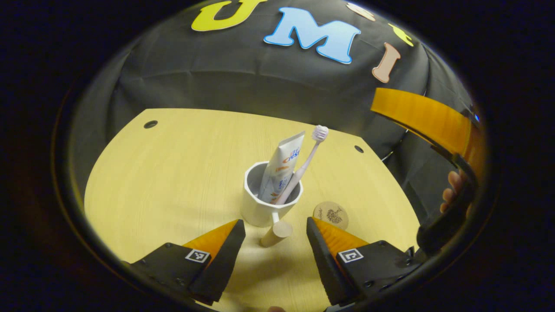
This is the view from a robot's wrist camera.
checking depth order, the cup at (263, 206) or the desktop at (173, 173) nearer the camera? Reply in plain English.
=> The cup, it seems.
what is distance between the desktop at (173, 173) and the cup at (263, 206)
(in m) Reply in plain English.
=> It's about 0.236 metres.
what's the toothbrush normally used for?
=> it's used for brushing and cleaning your teeth.
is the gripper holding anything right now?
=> no, its jaws are open and it doesn't seem to be holding anything.
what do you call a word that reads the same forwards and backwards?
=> a palindrome
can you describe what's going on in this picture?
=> a gripper with open black and orange jaws is reaching over a light wooden table, where a white mug holds a toothbrush and a white tube. a round coaster-like disc sits nearby. behind the table there's a dark cloth with big colorful letters on it, and part of a hand shows at the right.
